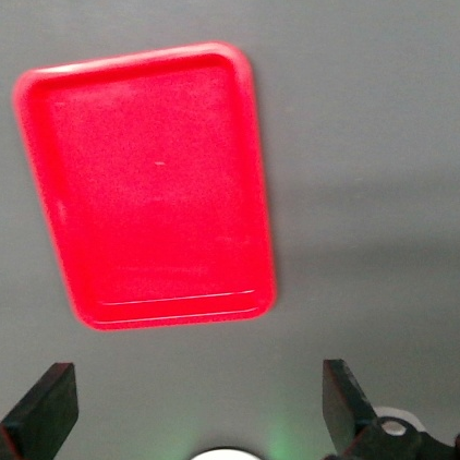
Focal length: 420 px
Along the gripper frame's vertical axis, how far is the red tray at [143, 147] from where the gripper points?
Should be 12.9 cm up.

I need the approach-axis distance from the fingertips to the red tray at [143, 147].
Looks like 35.6 cm.

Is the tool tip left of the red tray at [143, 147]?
no

